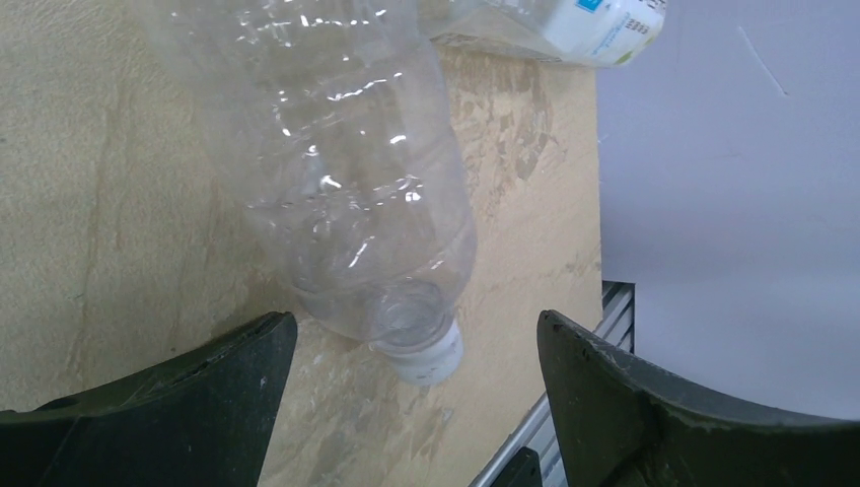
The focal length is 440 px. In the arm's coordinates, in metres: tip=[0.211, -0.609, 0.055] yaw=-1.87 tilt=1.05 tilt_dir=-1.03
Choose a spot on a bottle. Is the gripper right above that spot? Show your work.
Bottle: pixel (288, 156)
Going straight down, the gripper lands at: (343, 299)
Offset right in the image ≈ -0.027 m
Offset up in the image ≈ 0.053 m
Image right, in the arm's axes = (cos(yaw), sin(yaw)) = (cos(-1.87), sin(-1.87)) = (-0.295, -0.956)
Image up, in the arm's axes = (-sin(yaw), cos(yaw)) = (0.956, -0.295)
Move = offset right × image right + offset up × image up = -0.027 × (-0.295, -0.956) + 0.053 × (0.956, -0.295) = (0.059, 0.010) m
New position = tip + move = (0.211, -0.609) + (0.059, 0.010) = (0.270, -0.599) m
Distance to move = √(0.059² + 0.010²) = 0.060 m
Lined up (within 0.02 m)? 0.060 ≥ 0.02, so no
